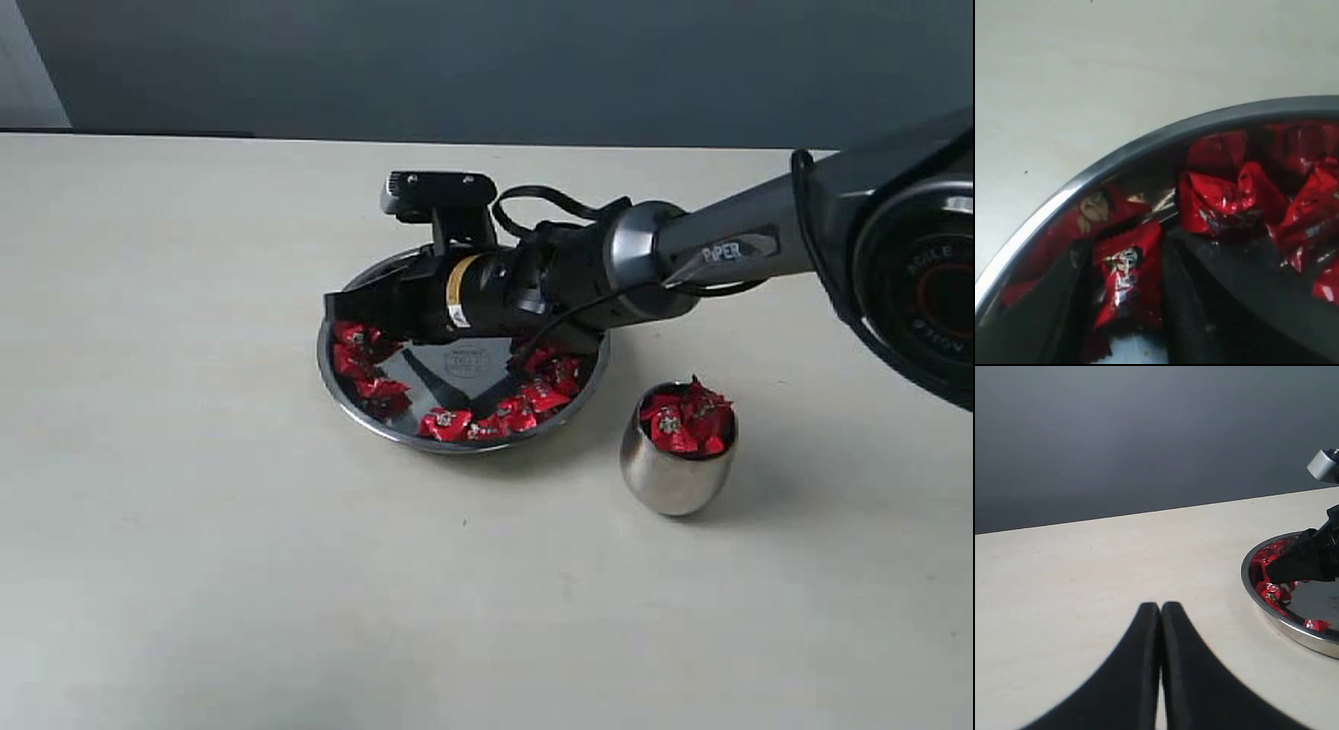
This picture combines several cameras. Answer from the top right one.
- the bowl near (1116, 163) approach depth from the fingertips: 1.1 in.
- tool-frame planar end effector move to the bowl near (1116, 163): 0.2 in to the left, 1.0 in up.
